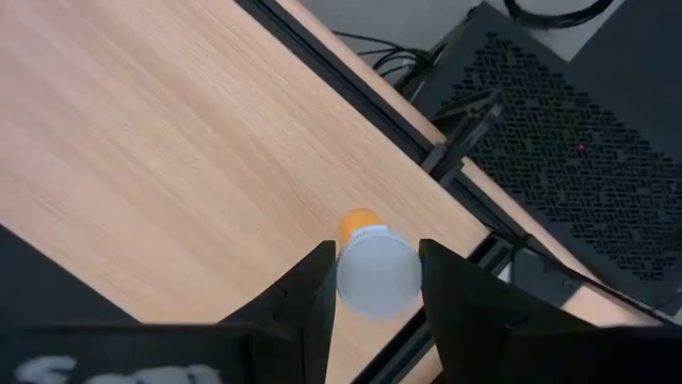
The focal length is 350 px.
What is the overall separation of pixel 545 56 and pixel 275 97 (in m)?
0.502

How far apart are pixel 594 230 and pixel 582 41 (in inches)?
31.62

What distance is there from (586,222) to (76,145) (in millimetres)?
679

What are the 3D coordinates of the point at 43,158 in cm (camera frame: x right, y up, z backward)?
(-18.0, 2.1, -20.5)

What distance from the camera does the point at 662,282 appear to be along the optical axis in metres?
0.590

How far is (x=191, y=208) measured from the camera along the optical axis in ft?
0.703

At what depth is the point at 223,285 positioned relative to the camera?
222mm

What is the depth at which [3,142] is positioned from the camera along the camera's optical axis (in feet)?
0.665

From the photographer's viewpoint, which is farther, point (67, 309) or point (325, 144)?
point (67, 309)

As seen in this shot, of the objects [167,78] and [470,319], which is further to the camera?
[167,78]

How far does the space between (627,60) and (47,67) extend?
4.660ft

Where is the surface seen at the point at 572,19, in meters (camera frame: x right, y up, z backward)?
(0.674, 0.510, -1.002)

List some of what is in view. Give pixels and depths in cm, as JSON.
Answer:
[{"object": "small white-capped orange medicine bottle", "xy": [372, 270], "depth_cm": 10.2}]

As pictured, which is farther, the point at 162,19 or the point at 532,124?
the point at 532,124

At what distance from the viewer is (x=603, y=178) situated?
1.842 feet

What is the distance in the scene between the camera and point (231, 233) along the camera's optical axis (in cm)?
21.8

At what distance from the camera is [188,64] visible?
0.663 feet

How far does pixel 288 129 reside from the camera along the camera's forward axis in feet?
0.691
